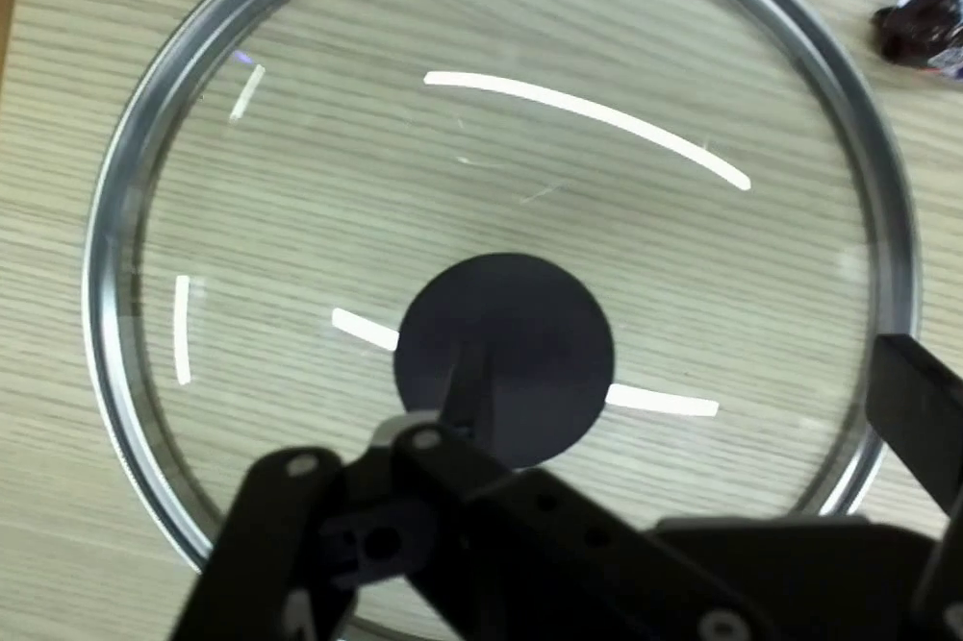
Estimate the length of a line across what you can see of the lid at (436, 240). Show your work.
Real span ≈ 28.3 cm
Opposite edges: (86, 270), (907, 201)
Span in pixels = √((907 − 86)² + (270 − 201)²) = 824 px
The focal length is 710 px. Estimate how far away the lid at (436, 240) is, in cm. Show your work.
Distance = focal length × real span ÷ span in pixels = 710 × 28.3 ÷ 824 = 24.4 cm
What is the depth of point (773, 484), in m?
0.263
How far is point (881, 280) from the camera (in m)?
0.252
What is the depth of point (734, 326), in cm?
25.3
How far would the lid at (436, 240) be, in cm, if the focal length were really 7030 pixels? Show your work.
Distance = focal length × real span ÷ span in pixels = 7030 × 28.3 ÷ 824 = 241.4 cm
